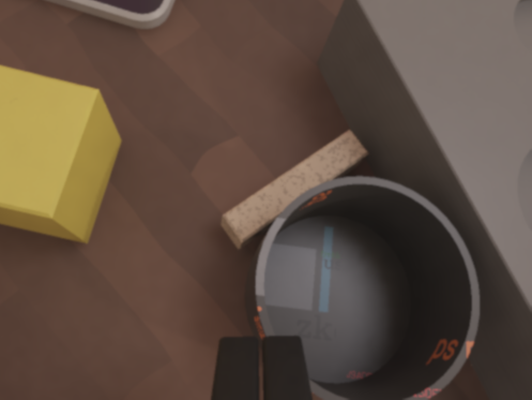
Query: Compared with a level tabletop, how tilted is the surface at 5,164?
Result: 0°
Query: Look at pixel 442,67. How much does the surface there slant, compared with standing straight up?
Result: 90°
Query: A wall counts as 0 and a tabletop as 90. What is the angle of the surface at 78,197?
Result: 0°
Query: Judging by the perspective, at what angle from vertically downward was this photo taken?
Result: 17°
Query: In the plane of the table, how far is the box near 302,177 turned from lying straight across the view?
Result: 36°
